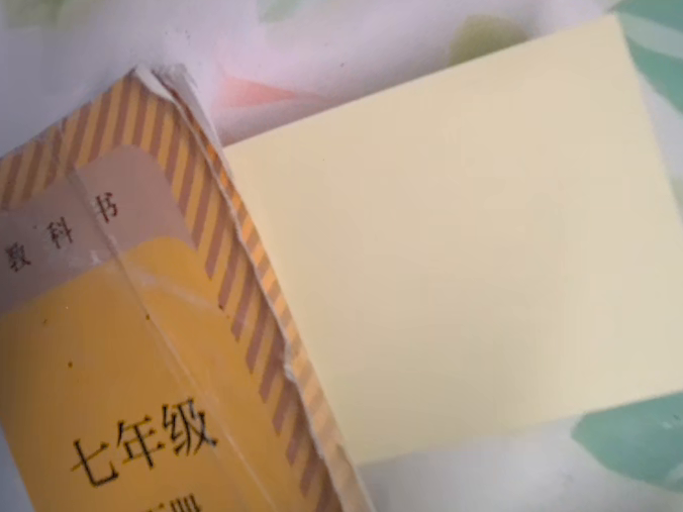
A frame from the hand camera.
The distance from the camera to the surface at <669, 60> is 4.8 in.
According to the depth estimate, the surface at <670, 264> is 4.6 in from the camera.
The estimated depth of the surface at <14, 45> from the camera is 4.7 in.
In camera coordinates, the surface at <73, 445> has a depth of 4.7 in.
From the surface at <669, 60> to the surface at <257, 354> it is 3.2 in.
